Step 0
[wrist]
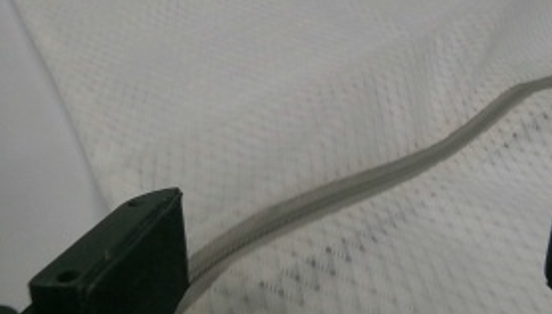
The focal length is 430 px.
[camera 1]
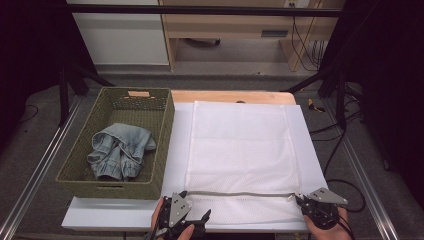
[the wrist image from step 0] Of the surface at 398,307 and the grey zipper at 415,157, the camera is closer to the surface at 398,307.
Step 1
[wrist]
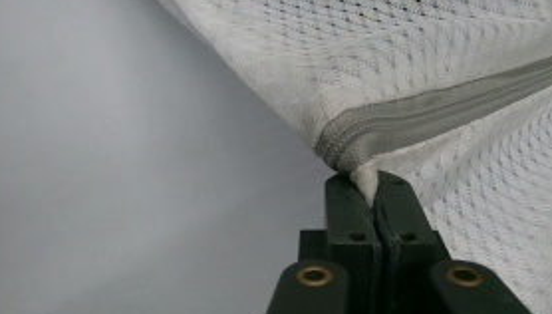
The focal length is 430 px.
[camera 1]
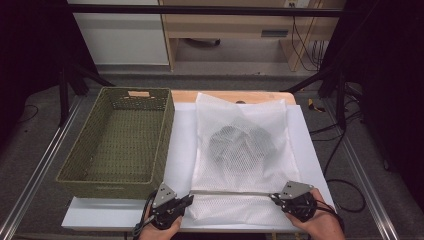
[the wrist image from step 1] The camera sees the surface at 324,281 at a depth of 7.0 cm.
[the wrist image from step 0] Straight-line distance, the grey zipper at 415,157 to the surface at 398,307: 7.4 cm.
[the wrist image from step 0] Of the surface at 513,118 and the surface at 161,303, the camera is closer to the surface at 161,303.
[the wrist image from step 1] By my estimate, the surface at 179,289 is 13.2 cm from the camera.
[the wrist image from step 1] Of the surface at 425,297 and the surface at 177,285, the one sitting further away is the surface at 177,285.
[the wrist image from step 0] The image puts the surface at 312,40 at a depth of 27.5 cm.
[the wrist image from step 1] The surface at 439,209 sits 15.3 cm from the camera.
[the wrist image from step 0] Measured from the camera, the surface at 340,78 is 24.2 cm away.
